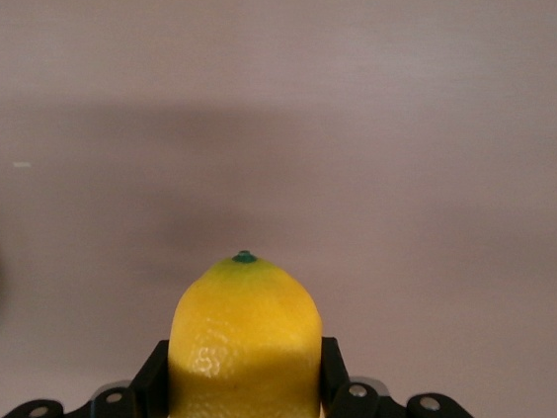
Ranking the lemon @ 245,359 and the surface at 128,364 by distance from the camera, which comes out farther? The surface at 128,364
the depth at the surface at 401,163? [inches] 12.8 in
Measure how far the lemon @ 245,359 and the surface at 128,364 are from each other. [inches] 13.2 in
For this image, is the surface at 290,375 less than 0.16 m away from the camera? Yes
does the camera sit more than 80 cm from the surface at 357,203 No
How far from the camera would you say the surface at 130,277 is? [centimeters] 36.4 cm
